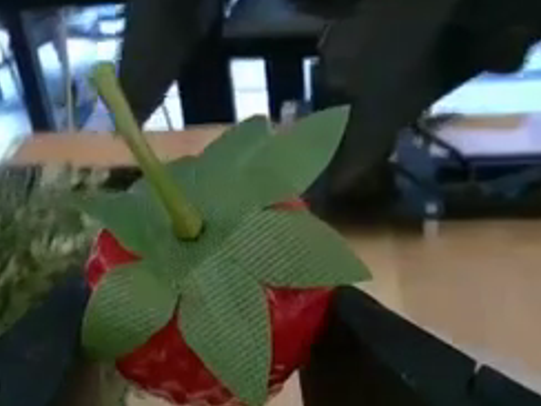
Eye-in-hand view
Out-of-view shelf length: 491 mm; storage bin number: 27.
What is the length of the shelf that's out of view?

491 mm

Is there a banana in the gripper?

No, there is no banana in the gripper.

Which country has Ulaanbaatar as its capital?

Ulaanbaatar is the capital of Mongolia.

Find the distance between the spot at [151, 351] and the camera. (Unit: cm) A rough figure will do. Don't use digits.

Nine centimetres

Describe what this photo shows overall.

A close-up shows an artificial strawberry with fabric-like green leaves and a green stem, between dark gripper fingers. Behind it is a blurry indoor scene with a light wooden surface, dark shapes and bright areas. Something green and bushy is partly visible on the left.

Can you tell how far the spot at [171, 367] is from the camera, in cm? A rough figure will do. Don't use digits.

Nine centimetres

How far does the red strawberry at [205, 298] lie from the point of view of this shot, in cm? A rough figure will do. Don't use digits.

Nine centimetres

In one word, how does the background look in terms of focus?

Blurry

